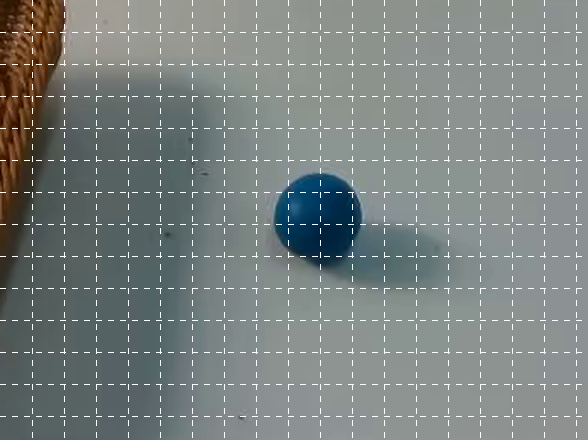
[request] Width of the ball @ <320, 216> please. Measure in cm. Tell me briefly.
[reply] I'd put it at 4.3 cm.
